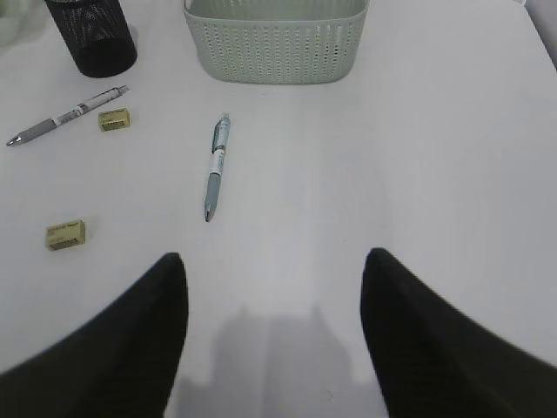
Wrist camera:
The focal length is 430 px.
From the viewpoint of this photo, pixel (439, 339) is 0.076 m away.
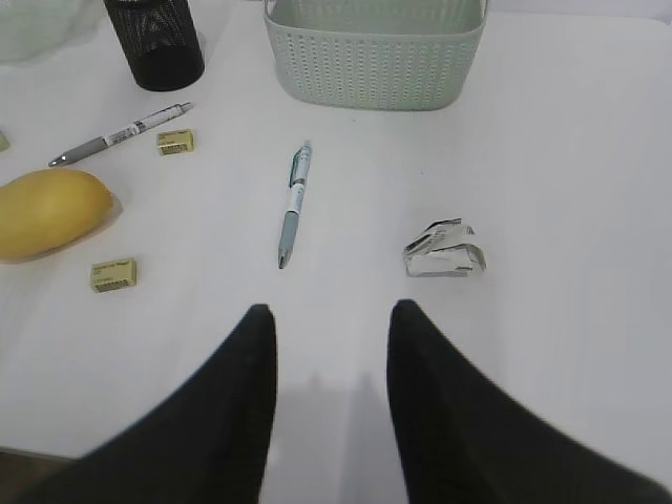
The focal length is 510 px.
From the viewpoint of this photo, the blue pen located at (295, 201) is 0.436 m away.
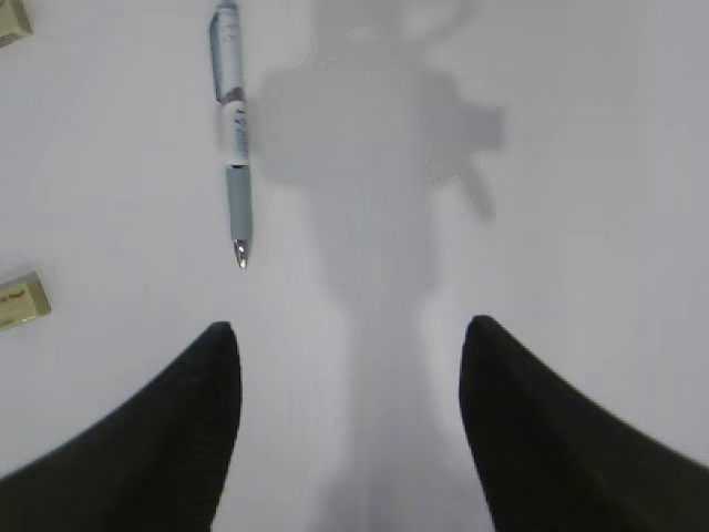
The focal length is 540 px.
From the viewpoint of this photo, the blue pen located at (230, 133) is 0.281 m away.
